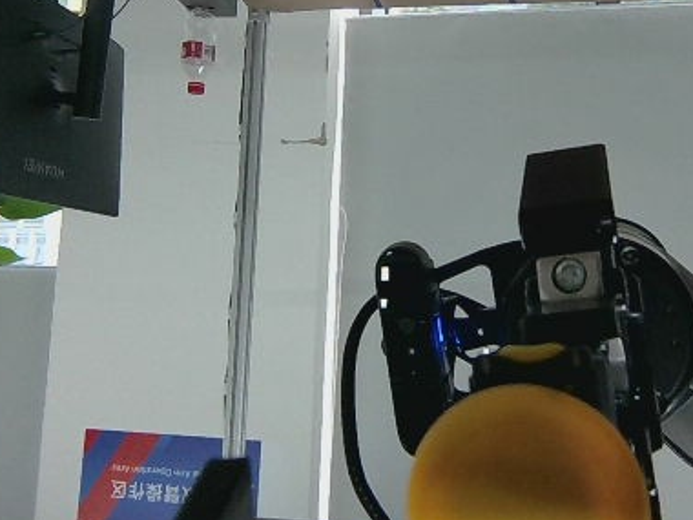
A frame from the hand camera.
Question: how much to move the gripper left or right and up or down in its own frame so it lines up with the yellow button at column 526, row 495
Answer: right: 0.9 centimetres; down: 3.3 centimetres

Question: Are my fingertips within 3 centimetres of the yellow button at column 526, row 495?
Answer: no

